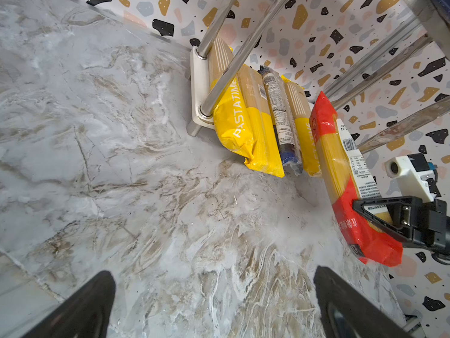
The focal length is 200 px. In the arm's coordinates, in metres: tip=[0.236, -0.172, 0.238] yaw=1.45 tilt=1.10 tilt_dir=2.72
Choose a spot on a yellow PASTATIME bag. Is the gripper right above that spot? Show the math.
Yellow PASTATIME bag: at (233, 129)
Spot straight below the gripper: (124, 296)
Error right in the picture ≈ 0.100 m
Error up in the picture ≈ 0.212 m
Picture right, in the arm's axes = (cos(yaw), sin(yaw)) = (cos(1.45), sin(1.45)) = (0.121, 0.993)
Picture up, in the arm's axes = (-sin(yaw), cos(yaw)) = (-0.993, 0.121)
Move = error right × picture right + error up × picture up = 0.100 × (0.121, 0.993) + 0.212 × (-0.993, 0.121) = (-0.198, 0.125) m
Target = tip + move = (0.236, -0.172) + (-0.198, 0.125) = (0.038, -0.047) m
Distance to move = √((-0.198)² + 0.125²) = 0.234 m
Lined up (within 0.02 m)? 0.234 ≥ 0.02, so no
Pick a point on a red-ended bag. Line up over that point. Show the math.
Red-ended bag: at (350, 183)
Spot straight below the gripper: (124, 296)
Error right in the picture ≈ 0.297 m
Error up in the picture ≈ 0.147 m
Picture right, in the arm's axes = (cos(yaw), sin(yaw)) = (cos(1.45), sin(1.45)) = (0.121, 0.993)
Picture up, in the arm's axes = (-sin(yaw), cos(yaw)) = (-0.993, 0.121)
Move = error right × picture right + error up × picture up = 0.297 × (0.121, 0.993) + 0.147 × (-0.993, 0.121) = (-0.110, 0.313) m
Target = tip + move = (0.236, -0.172) + (-0.110, 0.313) = (0.126, 0.141) m
Distance to move = √((-0.110)² + 0.313²) = 0.332 m
Lined up before moving (within 0.02 m)? 0.332 ≥ 0.02, so no
